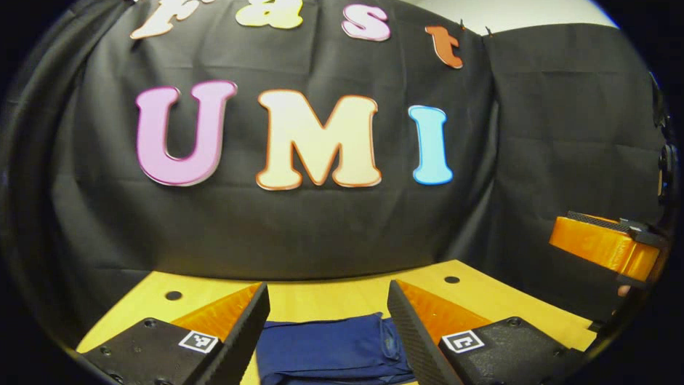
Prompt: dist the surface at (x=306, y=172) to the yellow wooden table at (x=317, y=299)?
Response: 39.6 centimetres

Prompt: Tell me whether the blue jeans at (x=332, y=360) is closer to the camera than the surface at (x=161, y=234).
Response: yep

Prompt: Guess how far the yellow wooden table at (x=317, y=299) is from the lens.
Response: 57.7 centimetres

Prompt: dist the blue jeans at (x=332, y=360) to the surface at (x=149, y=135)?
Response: 74.3 centimetres

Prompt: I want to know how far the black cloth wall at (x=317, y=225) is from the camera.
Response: 63.1 centimetres

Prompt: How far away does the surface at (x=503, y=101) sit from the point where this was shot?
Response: 77.7 centimetres

